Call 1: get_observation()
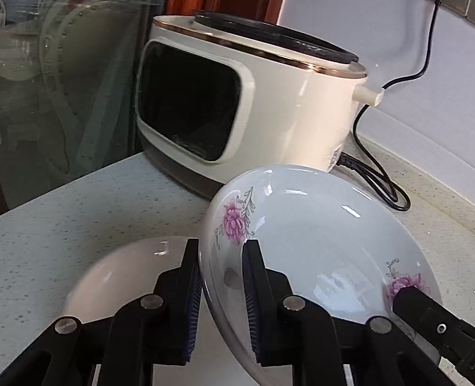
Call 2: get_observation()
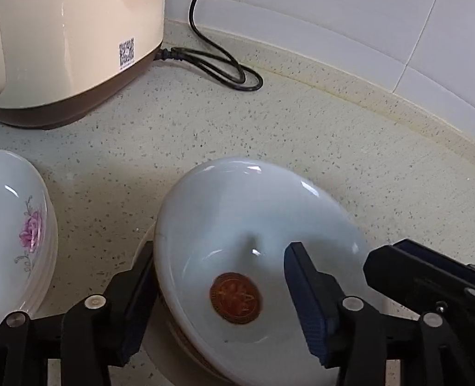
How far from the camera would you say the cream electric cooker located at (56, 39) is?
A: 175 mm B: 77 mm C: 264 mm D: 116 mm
A
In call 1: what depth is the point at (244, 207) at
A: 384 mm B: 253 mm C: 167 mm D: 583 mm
C
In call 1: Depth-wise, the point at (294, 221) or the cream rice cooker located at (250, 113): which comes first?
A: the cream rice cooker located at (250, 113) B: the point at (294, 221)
B
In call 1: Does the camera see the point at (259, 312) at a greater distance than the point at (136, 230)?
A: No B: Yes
A
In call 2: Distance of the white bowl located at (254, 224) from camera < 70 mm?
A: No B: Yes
A
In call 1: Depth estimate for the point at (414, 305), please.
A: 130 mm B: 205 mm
A
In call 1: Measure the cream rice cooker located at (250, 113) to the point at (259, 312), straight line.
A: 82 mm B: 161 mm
B
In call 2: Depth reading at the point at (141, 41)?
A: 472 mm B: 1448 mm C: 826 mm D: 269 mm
D
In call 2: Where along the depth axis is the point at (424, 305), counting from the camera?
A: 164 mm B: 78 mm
B
